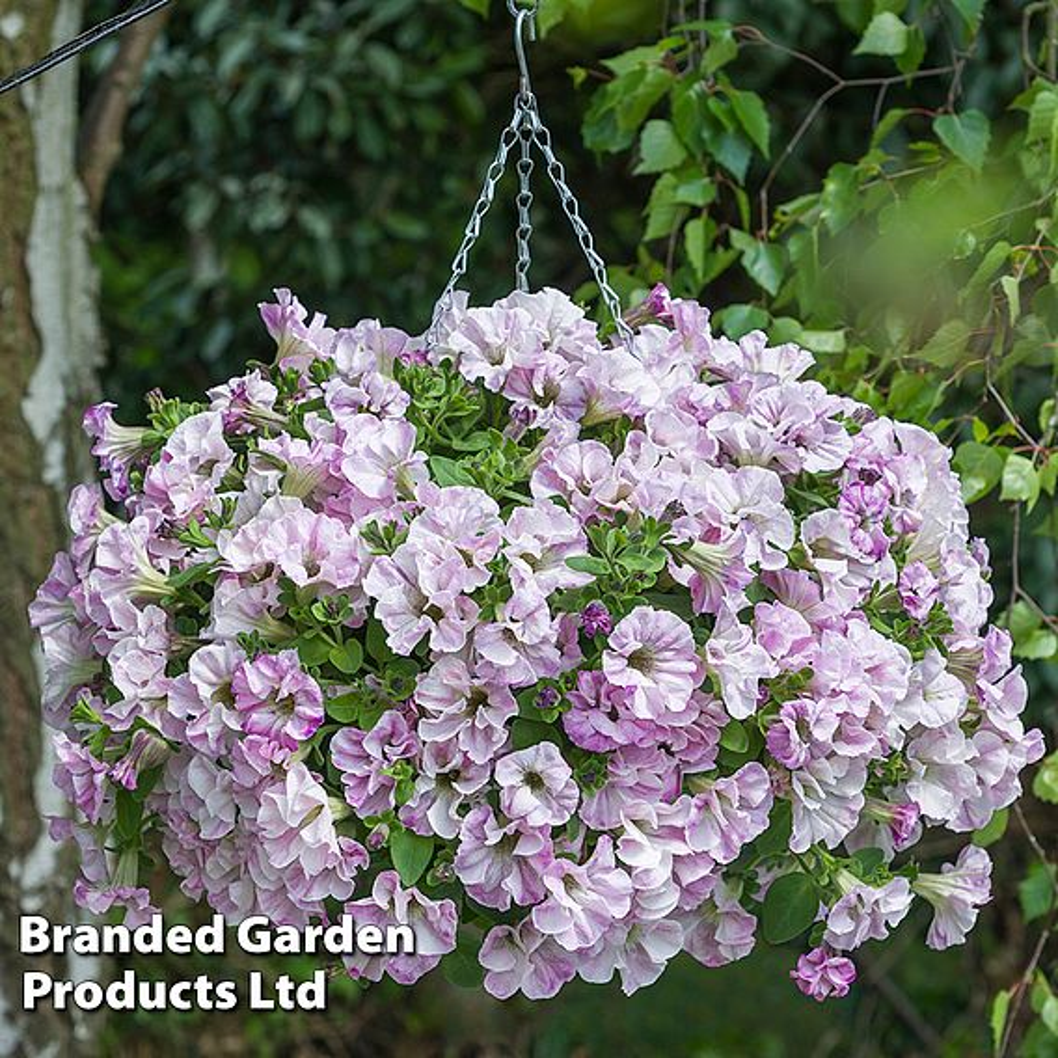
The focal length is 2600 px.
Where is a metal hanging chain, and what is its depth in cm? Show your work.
Location: (475, 224)
Endpoints: (429, 345), (518, 110)
Size in the image = sqrt((518 - 429)**2 + (345 - 110)**2) = 251 px
True size ~ 17.1 cm
Distance from the camera = focal length * true size / size in the image = 2600 * 17.1 / 251 = 177.1 cm
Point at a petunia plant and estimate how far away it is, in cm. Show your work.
Location: (531, 654)
Endpoints: (32, 617), (1023, 691)
Size in the image = sqrt((1023 - 32)**2 + (691 - 617)**2) = 994 px
True size ~ 61.3 cm
Distance from the camera = focal length * true size / size in the image = 2600 * 61.3 / 994 = 160.3 cm
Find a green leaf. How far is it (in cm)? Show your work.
Location: (788, 908)
Endpoints: (770, 943), (805, 874)
Size in the image = sqrt((805 - 770)**2 + (943 - 874)**2) = 77 px
True size ~ 4.9 cm
Distance from the camera = focal length * true size / size in the image = 2600 * 4.9 / 77 = 165.5 cm
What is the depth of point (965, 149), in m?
2.11
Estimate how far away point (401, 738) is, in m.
1.56
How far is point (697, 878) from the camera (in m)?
1.59
